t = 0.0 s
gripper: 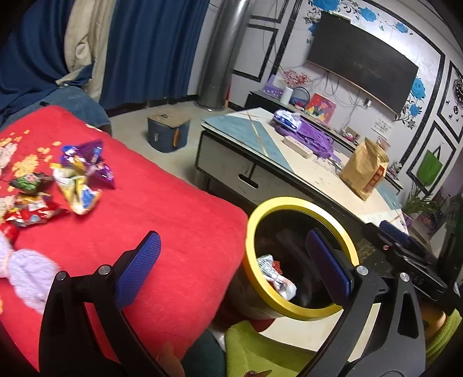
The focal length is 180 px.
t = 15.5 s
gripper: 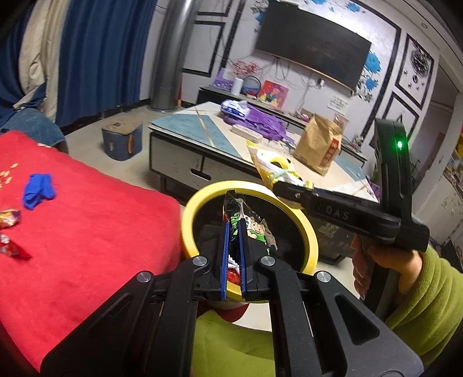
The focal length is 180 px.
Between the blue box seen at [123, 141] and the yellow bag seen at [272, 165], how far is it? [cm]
Close to 118.4 cm.
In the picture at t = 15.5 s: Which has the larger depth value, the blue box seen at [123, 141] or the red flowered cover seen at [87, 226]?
The blue box is the more distant one.
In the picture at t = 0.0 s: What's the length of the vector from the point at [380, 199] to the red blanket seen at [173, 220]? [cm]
Straight line: 110.7 cm.
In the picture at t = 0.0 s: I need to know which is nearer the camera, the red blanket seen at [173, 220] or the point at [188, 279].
The point at [188, 279] is closer.
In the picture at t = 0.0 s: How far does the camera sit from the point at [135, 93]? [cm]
151.6 cm or so.
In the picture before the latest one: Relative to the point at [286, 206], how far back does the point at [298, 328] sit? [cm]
The point at [298, 328] sits 13.8 cm further back.
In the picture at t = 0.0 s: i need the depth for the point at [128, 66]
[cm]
Roughly 122.0 cm from the viewpoint.
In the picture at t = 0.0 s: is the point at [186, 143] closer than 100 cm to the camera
No.
